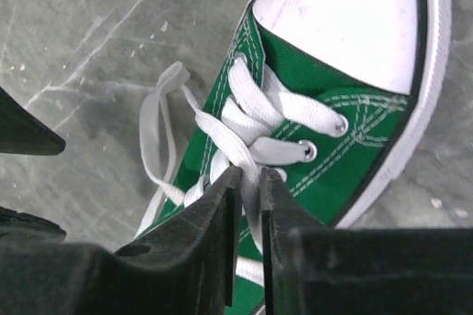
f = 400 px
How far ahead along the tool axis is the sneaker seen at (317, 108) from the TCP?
19 millimetres
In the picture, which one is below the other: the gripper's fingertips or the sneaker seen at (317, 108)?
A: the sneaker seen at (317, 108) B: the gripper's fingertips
B
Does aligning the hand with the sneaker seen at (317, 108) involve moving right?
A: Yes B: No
A
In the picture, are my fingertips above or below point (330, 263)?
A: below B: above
B
